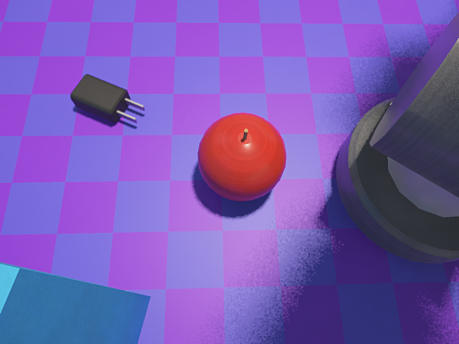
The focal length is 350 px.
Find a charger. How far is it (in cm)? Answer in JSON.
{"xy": [103, 99], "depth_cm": 27.2}
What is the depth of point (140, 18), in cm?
32.8
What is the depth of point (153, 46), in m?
0.317
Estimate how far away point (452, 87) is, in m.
0.150
